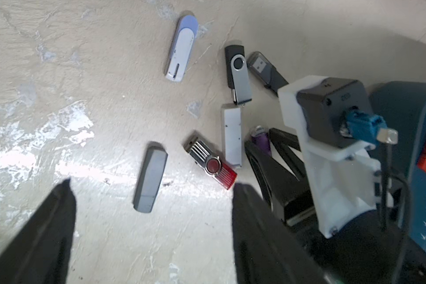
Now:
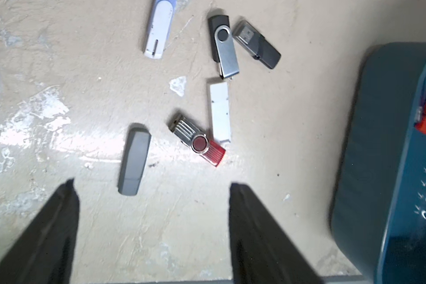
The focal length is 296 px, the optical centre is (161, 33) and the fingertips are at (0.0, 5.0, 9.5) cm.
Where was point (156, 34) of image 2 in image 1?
[177, 59]
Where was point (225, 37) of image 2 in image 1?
[240, 65]
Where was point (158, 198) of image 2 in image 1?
[171, 218]
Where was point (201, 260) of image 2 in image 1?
out of view
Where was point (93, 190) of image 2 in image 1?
[110, 205]
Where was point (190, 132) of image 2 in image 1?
[204, 153]
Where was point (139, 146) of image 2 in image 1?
[156, 164]
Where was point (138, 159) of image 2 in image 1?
[154, 177]
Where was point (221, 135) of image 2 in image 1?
[233, 158]
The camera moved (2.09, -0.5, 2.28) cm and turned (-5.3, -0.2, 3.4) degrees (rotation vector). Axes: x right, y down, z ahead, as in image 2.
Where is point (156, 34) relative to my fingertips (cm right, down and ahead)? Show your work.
Same point in image 1: (177, 59)
Lens distortion: small
Without the rotation = (177, 59) rotated by (5.3, 0.2, -3.4) degrees = (179, 31)
Parallax in x = 179 - 156 = 23 px
Pixels from centre = 179 - 161 = 18 px
Depth = (focal length * move right - pixels from centre * move ahead) / parallax = (296 * 2.09 - 18 * 2.28) / 23 = (618.64 - 41.04) / 23 = 577.6 / 23 = 25.1 cm
Right of the camera = (x - centre x) * depth / focal length = (156 - 161) * 25.1 / 296 = -0.4 cm
Down from the camera = (y - centre y) * depth / focal length = (34 - 33) * 25.1 / 296 = 0.1 cm
Offset = (right, down, depth) - fingertips = (-0.4, 0.1, 25.1) - (0.0, 5.0, 9.5) = (-0.4, -4.9, 15.6) cm
Would the fingertips close on that exact spot? no
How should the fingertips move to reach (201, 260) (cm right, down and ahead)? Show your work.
Same point in image 1: out of view, so can't triangulate
Estimated depth: about 28.5 cm
Right of the camera: about 3.9 cm
Down from the camera: about 20.6 cm
Offset = (right, down, depth) - fingertips = (3.9, 20.6, 28.5) - (0.0, 5.0, 9.5) = (3.9, 15.6, 19.0) cm
Would the fingertips close on that exact spot? no
